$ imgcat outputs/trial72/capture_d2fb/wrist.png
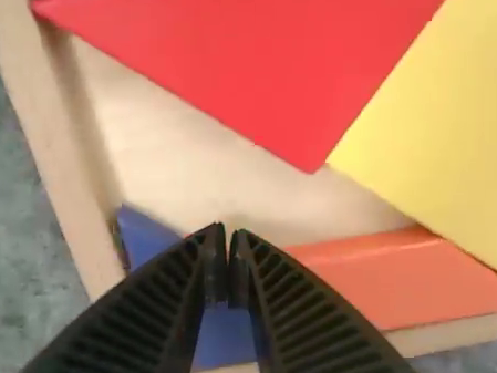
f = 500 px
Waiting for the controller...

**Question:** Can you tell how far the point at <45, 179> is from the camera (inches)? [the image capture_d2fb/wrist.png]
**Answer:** Its depth is about 4.5 inches.

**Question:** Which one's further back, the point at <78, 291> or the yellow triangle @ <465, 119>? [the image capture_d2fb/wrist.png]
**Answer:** That's the point at <78, 291>.

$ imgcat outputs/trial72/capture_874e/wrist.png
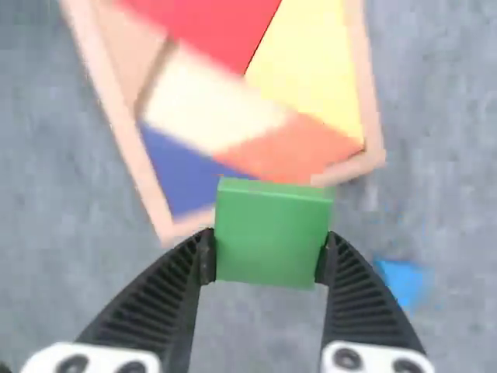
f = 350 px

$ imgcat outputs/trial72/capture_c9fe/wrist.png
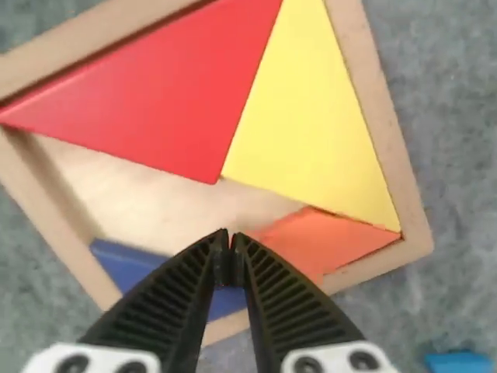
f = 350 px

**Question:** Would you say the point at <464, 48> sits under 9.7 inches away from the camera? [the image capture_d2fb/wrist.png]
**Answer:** Yes

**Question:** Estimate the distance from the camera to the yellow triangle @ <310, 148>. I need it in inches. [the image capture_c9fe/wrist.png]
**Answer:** 4.7 inches from the camera.

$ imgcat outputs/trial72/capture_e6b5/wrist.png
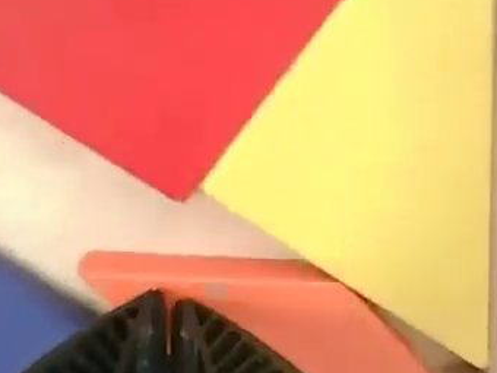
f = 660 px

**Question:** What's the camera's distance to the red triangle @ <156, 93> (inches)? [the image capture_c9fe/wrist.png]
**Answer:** 4.3 inches or so.

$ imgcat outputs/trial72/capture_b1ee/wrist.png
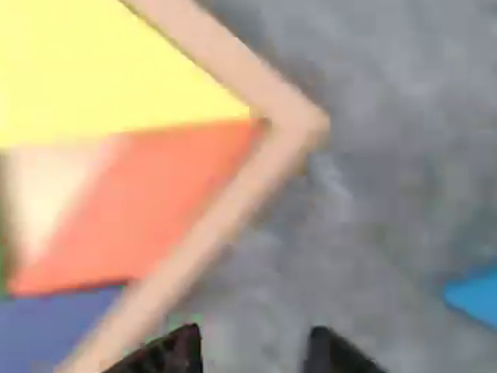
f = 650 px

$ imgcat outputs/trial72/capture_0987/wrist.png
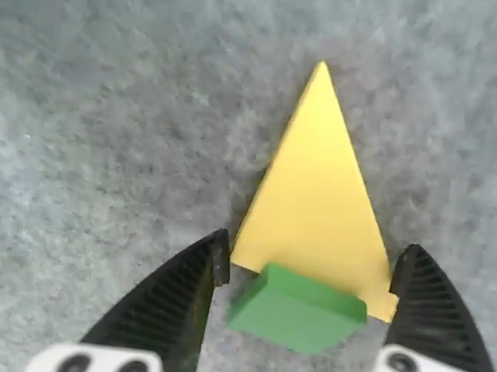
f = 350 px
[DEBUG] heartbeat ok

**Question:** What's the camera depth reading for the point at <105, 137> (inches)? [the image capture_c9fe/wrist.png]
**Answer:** Looks like 4.5 inches.

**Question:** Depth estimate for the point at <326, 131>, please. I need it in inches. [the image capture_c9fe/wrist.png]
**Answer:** Somewhere near 4.6 inches.

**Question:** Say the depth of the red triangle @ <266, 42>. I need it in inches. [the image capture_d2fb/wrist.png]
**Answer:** The red triangle @ <266, 42> sits about 4.1 inches away.

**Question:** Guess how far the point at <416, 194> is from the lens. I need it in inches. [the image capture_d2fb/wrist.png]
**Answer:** Somewhere near 4.7 inches.

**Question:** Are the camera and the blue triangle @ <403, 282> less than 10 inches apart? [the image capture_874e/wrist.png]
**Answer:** Yes

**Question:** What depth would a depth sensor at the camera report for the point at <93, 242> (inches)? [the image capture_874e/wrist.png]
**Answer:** Roughly 7.1 inches from the viewpoint.

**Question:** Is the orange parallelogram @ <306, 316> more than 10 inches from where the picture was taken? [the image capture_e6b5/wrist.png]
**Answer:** No

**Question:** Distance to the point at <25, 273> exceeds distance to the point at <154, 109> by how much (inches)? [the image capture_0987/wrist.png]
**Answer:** 1.2 inches behind.

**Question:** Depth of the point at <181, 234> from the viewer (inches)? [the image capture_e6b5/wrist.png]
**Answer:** Close to 5.0 inches.

